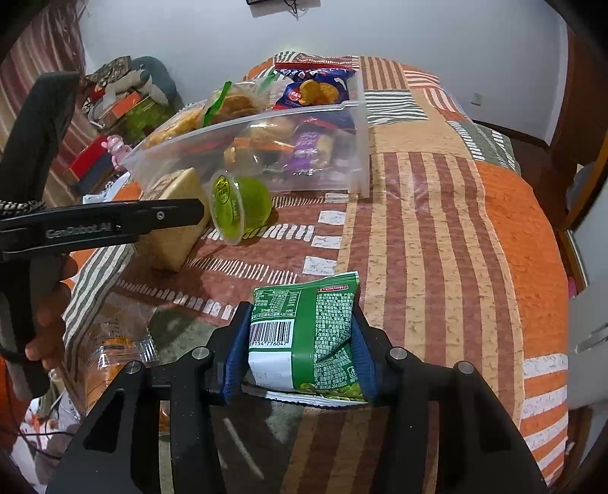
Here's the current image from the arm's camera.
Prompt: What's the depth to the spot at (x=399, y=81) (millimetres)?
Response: I'd say 436 millimetres.

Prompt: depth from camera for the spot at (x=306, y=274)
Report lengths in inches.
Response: The spot at (x=306, y=274) sits about 5.6 inches away.

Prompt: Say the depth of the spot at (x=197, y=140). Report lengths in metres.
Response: I'd say 0.161 metres.

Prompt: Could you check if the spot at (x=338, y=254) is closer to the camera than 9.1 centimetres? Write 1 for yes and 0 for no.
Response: 0

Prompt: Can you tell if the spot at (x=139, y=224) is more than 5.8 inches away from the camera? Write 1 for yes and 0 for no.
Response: 0

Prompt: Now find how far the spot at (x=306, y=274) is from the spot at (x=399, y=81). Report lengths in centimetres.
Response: The distance is about 58.7 centimetres.

